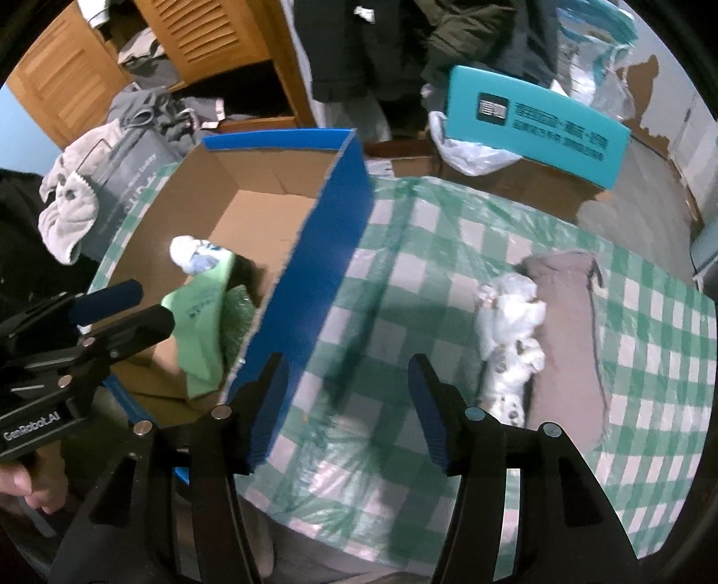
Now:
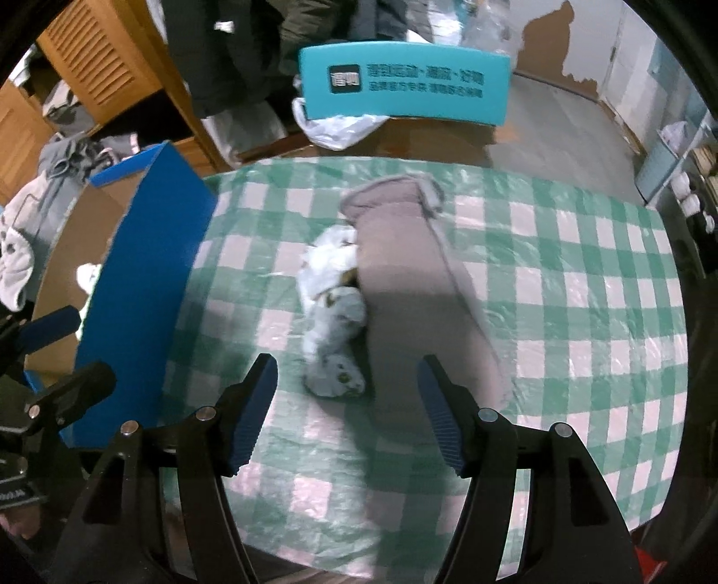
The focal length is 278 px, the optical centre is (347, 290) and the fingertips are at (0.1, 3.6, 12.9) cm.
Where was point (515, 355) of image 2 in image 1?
[610, 405]
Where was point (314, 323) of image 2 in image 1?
[506, 366]
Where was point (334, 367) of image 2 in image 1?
[509, 405]
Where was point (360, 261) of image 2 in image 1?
[545, 319]
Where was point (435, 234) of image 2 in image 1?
[593, 306]
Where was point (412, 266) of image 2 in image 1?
[575, 330]
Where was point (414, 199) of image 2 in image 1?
[586, 272]
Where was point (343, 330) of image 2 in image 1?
[526, 376]
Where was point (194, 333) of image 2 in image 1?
[355, 352]
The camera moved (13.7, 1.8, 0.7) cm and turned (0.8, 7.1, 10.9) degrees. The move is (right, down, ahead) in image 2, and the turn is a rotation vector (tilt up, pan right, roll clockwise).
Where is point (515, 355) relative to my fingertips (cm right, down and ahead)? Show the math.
Same point in image 1: (610, 405)
Lens distortion: too large to triangulate
Estimated depth ≈ 20.6 cm
Right of the camera ≈ 14.7 cm
Down from the camera ≈ 5.7 cm
From the fingertips = (right, down, depth) − fingertips = (14.7, 5.7, 20.6) − (0.1, 3.6, 12.9) = (14.6, 2.1, 7.7) cm
Would closing now pinch that exact spot? no
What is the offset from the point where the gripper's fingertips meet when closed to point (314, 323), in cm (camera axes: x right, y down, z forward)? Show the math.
Same point in image 1: (506, 366)
Lens distortion: too large to triangulate
Estimated depth ≈ 19.7 cm
Right of the camera = (x − centre x) × depth ÷ focal length = (314 − 347) × 19.7 ÷ 278 = -2.3 cm
Down from the camera = (y − centre y) × depth ÷ focal length = (323 − 290) × 19.7 ÷ 278 = 2.3 cm
From the fingertips = (right, down, depth) − fingertips = (-2.3, 2.3, 19.7) − (0.1, 3.6, 12.9) = (-2.4, -1.3, 6.8) cm
Would closing now pinch that exact spot? no
